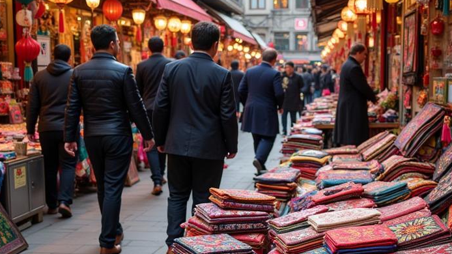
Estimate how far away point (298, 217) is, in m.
4.22
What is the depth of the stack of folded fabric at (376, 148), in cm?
671.9
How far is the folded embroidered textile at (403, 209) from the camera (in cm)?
422.3
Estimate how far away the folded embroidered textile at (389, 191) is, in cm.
466.8
